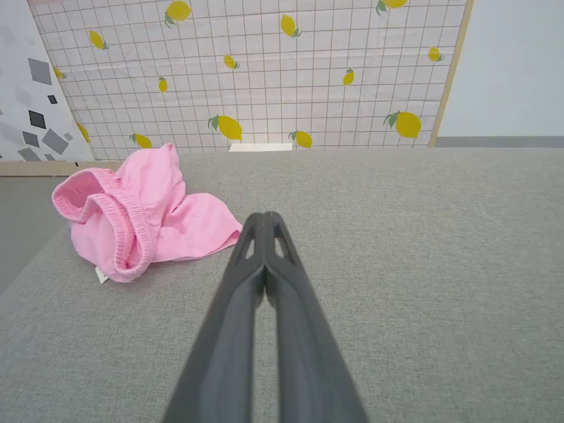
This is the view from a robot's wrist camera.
Prompt: depth of the gathered waistband at column 128, row 228
Use inches. Use a full sentence.
Response: The distance between the lens and the gathered waistband at column 128, row 228 is 10.5 inches.

Prompt: depth of the surface at column 403, row 176
Use inches. Use a full sentence.
Response: The distance between the lens and the surface at column 403, row 176 is 16.1 inches.

Prompt: depth of the surface at column 483, row 164
Use inches. Use a full sentence.
Response: The distance between the lens and the surface at column 483, row 164 is 17.3 inches.

Prompt: depth of the surface at column 221, row 52
Use inches. Use a full sentence.
Response: The distance between the lens and the surface at column 221, row 52 is 32.8 inches.

